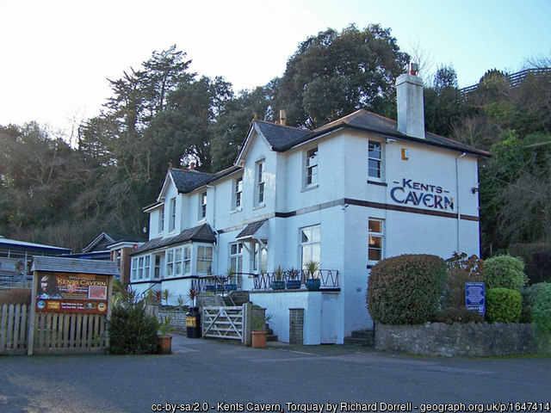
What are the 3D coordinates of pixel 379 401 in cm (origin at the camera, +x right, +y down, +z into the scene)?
(152, 285, 859)

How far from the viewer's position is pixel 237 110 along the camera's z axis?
159ft

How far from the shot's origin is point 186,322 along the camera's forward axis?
22.1 metres

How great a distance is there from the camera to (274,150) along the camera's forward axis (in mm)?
24031

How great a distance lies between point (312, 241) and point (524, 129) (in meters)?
19.3

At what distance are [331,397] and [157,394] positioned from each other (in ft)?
8.74

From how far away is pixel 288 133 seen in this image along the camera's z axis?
25.7 m

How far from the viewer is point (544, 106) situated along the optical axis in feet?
113

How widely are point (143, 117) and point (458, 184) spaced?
40.4m

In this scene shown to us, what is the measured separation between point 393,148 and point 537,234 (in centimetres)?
1230

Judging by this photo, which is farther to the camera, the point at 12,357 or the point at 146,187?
the point at 146,187

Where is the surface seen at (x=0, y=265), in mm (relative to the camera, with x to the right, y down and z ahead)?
(-16088, 3449, 34375)

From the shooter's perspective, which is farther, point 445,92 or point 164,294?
point 445,92

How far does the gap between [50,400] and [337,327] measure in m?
12.8

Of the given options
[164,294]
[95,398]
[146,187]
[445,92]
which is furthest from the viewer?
[146,187]

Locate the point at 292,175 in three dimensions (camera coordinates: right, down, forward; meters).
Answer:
(0.68, -1.24, 23.92)

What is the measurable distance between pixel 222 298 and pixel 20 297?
9469 millimetres

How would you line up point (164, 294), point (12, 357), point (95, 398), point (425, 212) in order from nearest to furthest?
1. point (95, 398)
2. point (12, 357)
3. point (425, 212)
4. point (164, 294)

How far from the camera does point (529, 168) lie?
31.7m

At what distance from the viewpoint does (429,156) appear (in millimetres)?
23141

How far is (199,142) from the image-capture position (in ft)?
170

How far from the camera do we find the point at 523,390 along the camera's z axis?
386 inches

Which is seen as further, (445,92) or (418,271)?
(445,92)
